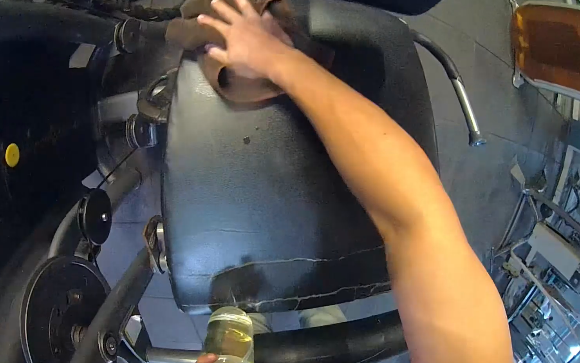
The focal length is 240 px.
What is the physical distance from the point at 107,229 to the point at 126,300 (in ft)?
0.541

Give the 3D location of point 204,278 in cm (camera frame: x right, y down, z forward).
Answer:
(-12.9, 14.3, 32.5)

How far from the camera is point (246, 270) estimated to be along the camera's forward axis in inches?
13.13

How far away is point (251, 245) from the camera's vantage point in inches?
13.05

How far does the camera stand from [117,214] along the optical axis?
0.817 meters

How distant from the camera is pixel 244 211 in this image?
0.326 metres

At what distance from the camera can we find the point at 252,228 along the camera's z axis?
0.329m

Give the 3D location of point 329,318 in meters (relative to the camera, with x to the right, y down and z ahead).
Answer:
(0.111, 0.393, 0.608)

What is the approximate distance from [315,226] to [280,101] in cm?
18.8

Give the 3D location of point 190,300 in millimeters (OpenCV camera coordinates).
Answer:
(-162, 186, 330)

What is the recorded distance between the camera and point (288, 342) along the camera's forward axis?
0.556 meters

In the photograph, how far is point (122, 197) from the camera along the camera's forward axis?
83.1cm

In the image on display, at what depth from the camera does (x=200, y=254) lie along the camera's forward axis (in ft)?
1.051

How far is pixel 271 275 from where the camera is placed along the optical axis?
34.2 cm
